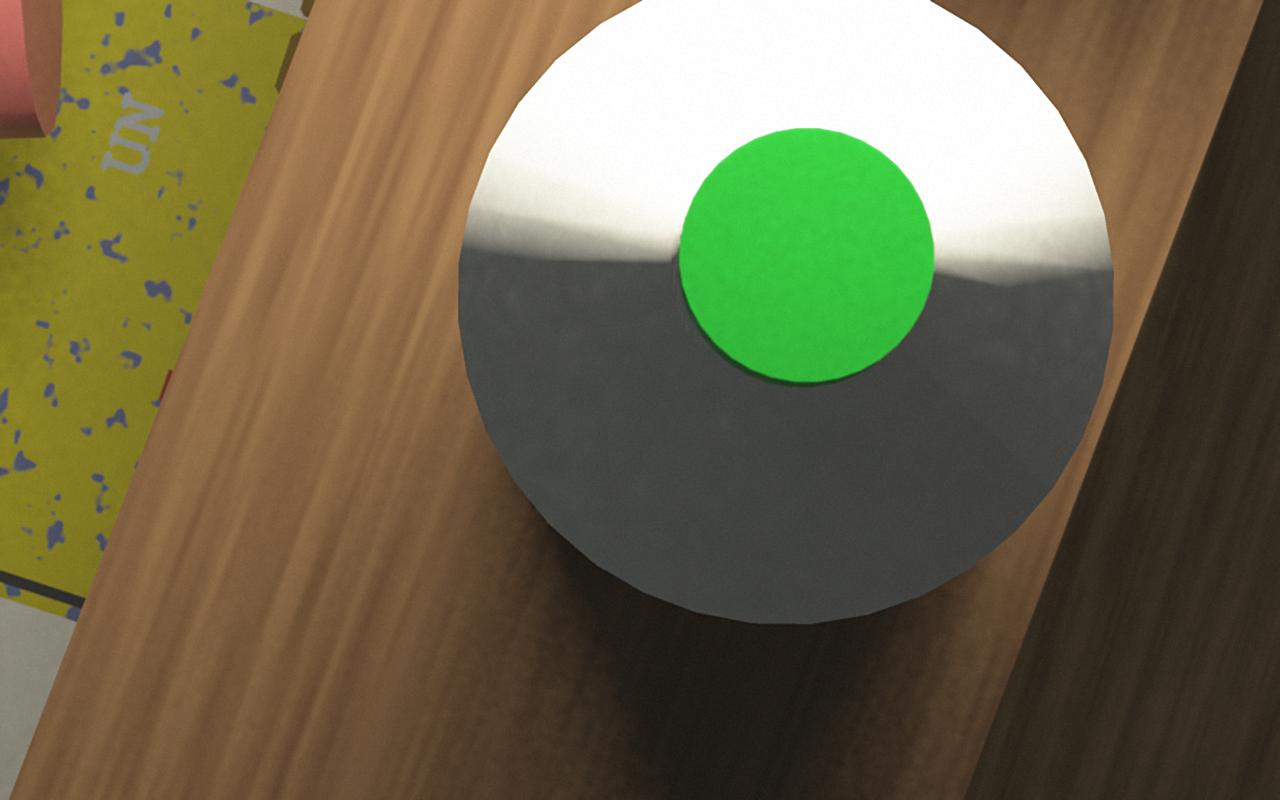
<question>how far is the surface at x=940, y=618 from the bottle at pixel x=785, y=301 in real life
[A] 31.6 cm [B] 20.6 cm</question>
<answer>A</answer>
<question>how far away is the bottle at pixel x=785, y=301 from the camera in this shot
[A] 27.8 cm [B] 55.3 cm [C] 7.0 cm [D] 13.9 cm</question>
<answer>B</answer>
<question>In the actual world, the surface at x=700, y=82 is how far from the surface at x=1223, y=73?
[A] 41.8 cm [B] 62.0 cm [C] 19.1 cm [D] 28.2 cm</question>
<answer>D</answer>
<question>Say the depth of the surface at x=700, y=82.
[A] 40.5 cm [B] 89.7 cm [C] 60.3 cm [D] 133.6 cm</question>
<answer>C</answer>
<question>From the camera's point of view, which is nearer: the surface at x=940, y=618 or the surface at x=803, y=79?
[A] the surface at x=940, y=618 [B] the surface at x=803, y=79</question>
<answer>B</answer>
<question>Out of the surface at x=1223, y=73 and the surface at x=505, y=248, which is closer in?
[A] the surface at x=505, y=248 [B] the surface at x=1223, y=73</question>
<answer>A</answer>
